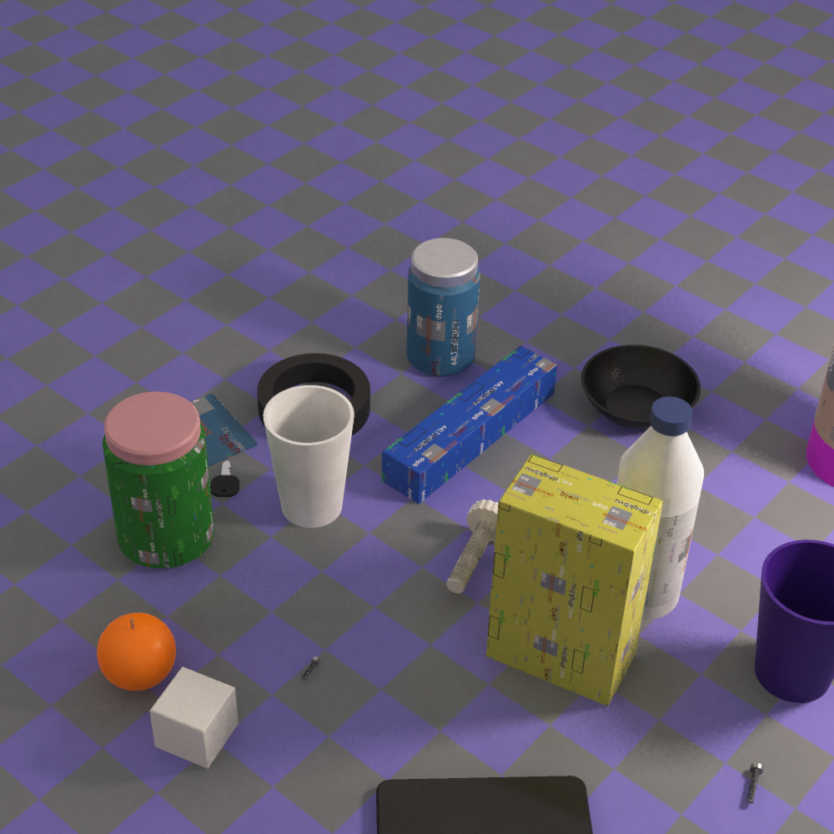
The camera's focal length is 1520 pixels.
in the picture how much farther away the jar at (x=442, y=307) is than the cup at (x=791, y=636)
Reply in plain English.
Seen from the camera, the jar at (x=442, y=307) lies further off than the cup at (x=791, y=636) by about 0.28 m.

which of pixel (x=273, y=243) and the bolt at (x=476, y=543) does the camera see from farther away
Reply in plain English.
Out of pixel (x=273, y=243) and the bolt at (x=476, y=543), the one further from the camera is pixel (x=273, y=243).

Which sits closer to the camera, pixel (x=168, y=730) or pixel (x=617, y=405), in this frame? Reply in plain English.
Of the two, pixel (x=168, y=730) and pixel (x=617, y=405), the one nearest the camera is pixel (x=168, y=730).

What distance is pixel (x=140, y=531) from the camera at? Reply in plain English.
From the viewpoint of this photo, pixel (x=140, y=531) is 1.24 m away.

Estimate the distance between the camera and pixel (x=505, y=135). Reply in plain English.
The estimated depth of pixel (x=505, y=135) from the camera is 1.80 m.

